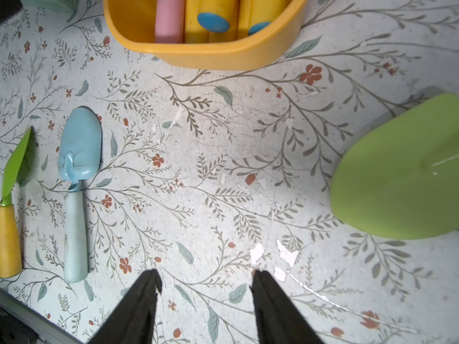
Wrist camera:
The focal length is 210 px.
lateral correction for the wooden handle near (10, 244):
left
end effector to the wooden handle near (10, 244) axial (centimeters):
16.1
